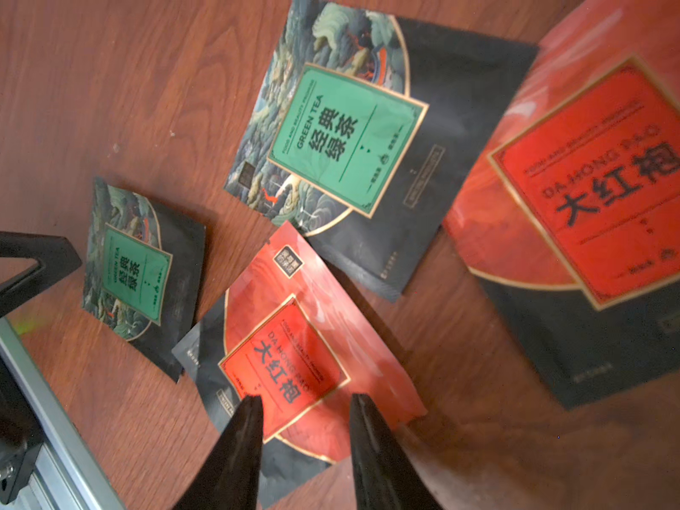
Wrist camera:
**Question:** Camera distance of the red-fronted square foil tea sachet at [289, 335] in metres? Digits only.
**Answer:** 0.116

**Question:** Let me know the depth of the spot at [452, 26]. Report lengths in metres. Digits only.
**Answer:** 0.095

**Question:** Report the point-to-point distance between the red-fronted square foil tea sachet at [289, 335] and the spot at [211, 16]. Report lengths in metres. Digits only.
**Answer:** 0.137

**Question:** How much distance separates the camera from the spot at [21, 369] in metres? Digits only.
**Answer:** 0.189

